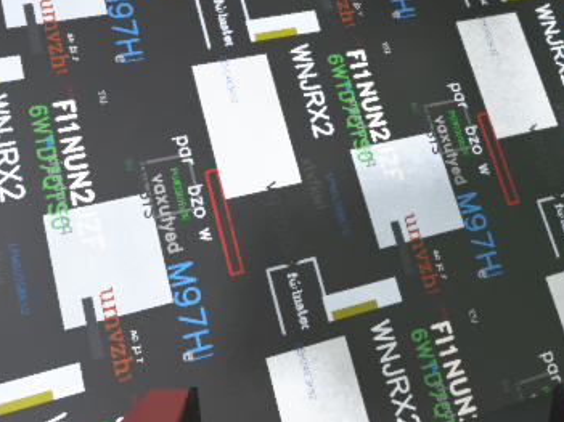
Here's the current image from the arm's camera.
Estimate the camera's range to the spot at pixel (288,87). In mm, please. 206
Give me the range from the camera to the book at pixel (272,209). In mm, please. 195
Tell me the distance between the camera and the spot at pixel (503,347). In mm, please. 193
Say the depth of the spot at pixel (471,24). In mm, please. 220
depth of the spot at pixel (521,279)
In mm, please. 199
